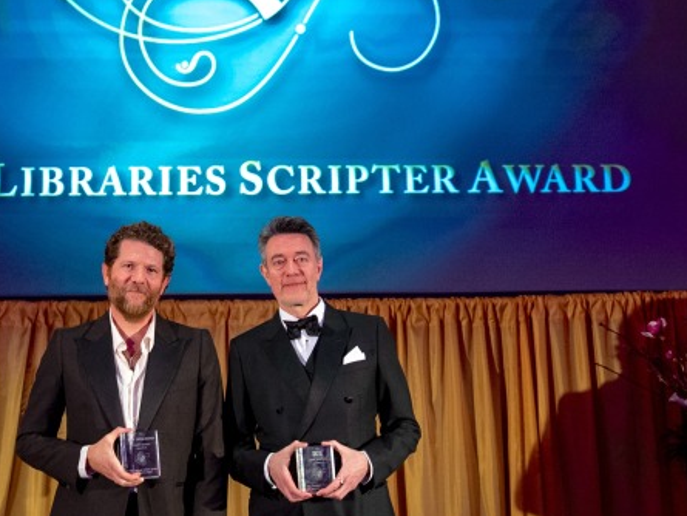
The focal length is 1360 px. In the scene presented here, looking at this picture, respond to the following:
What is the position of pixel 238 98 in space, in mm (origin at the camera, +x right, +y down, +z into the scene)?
(-452, -689, 5831)

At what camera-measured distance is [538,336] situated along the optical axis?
5.79m

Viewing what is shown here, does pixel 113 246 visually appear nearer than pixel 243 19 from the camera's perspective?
Yes

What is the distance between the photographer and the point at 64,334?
162 inches

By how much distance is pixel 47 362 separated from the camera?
4.08 meters

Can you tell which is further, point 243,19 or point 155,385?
point 243,19

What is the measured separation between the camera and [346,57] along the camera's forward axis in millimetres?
5922

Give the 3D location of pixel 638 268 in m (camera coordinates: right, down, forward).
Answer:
(1.25, 0.04, 5.97)

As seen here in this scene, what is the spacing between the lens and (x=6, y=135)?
565cm

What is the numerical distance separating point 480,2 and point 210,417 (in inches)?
109

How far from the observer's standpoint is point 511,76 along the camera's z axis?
6003 millimetres

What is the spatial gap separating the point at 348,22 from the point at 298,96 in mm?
405

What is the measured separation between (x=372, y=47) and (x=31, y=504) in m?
2.41

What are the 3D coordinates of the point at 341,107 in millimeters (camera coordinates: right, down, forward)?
(-8, -651, 5882)

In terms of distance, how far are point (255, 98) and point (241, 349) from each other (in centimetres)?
190

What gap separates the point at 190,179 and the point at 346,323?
1.75 m

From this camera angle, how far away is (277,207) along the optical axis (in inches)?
227

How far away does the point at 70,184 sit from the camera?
5.64 m

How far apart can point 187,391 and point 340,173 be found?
203 cm

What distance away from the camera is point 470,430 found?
225 inches

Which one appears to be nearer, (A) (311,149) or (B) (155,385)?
(B) (155,385)
